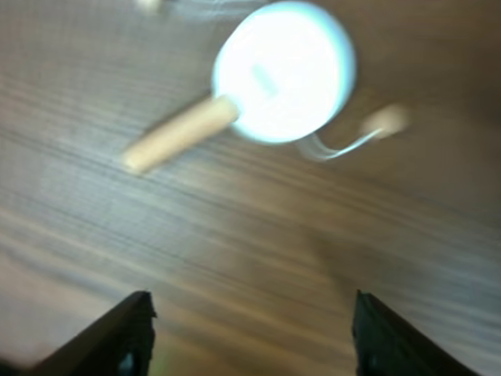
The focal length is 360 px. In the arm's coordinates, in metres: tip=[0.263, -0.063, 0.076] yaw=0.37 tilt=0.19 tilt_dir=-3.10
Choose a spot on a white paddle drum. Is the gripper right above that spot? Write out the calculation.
White paddle drum: at (285, 65)
Spot straight below the gripper: (285, 184)
Gap right in the picture ≈ -0.001 m
Gap up in the picture ≈ 0.055 m
Picture right, in the arm's axes = (cos(yaw), sin(yaw)) = (cos(0.37), sin(0.37)) = (0.932, 0.362)
Picture up, in the arm's axes = (-sin(yaw), cos(yaw)) = (-0.362, 0.932)
Move = gap right * picture right + gap up * picture up = -0.001 * (0.932, 0.362) + 0.055 * (-0.362, 0.932) = (-0.021, 0.051) m
Target = tip + move = (0.263, -0.063) + (-0.021, 0.051) = (0.242, -0.012) m
Length of the move = sqrt((-0.021)^2 + 0.051^2) = 0.055 m
Lined up (within 0.02 m)? 0.055 >= 0.02, so no
